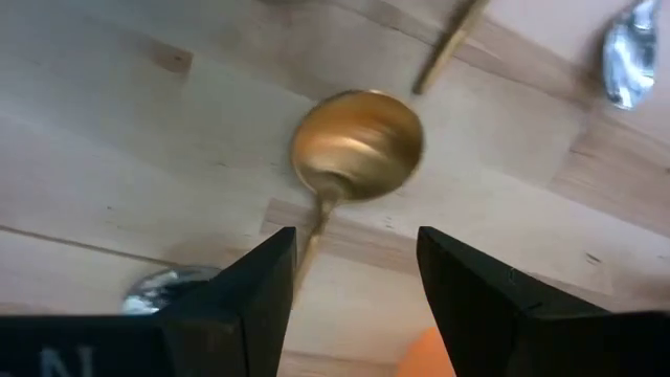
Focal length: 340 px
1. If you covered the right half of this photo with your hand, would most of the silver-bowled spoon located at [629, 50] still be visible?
no
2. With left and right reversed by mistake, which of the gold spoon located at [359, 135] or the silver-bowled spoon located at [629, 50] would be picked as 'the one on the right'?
the gold spoon
